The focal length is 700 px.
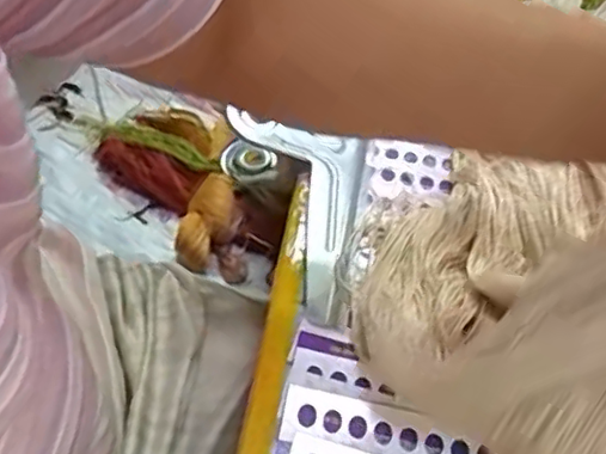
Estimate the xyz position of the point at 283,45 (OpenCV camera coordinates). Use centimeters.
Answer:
(-1.0, -9.5, 36.8)

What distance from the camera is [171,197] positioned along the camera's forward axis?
3.978 ft

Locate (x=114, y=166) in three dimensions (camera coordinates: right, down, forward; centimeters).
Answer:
(-33.7, -10.8, 123.7)

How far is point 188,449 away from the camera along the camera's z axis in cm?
48.6

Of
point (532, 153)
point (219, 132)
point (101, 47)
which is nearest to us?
point (101, 47)

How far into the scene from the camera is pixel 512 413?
342mm

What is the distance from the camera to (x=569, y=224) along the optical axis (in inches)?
16.30

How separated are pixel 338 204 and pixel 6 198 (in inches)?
9.31

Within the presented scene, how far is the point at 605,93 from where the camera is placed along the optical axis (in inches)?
12.46

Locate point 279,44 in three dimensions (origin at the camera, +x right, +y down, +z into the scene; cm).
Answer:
(-1.3, -9.6, 36.8)

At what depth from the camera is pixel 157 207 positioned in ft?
3.98

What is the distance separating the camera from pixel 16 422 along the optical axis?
0.32 metres

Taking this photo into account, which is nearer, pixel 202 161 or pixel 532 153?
pixel 532 153

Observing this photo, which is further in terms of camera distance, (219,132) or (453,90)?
(219,132)

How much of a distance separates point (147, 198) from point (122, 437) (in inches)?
32.21

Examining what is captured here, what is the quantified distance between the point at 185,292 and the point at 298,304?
141 millimetres

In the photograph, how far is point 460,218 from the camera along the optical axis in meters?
0.42

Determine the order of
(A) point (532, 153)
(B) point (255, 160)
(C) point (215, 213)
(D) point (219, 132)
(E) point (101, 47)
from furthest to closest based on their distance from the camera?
(D) point (219, 132), (C) point (215, 213), (B) point (255, 160), (A) point (532, 153), (E) point (101, 47)

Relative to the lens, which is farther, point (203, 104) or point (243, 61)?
point (203, 104)

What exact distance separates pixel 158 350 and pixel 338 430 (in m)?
0.17

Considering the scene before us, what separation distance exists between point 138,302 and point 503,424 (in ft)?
0.89

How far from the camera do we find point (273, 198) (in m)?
1.19

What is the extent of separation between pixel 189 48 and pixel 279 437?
0.21 metres
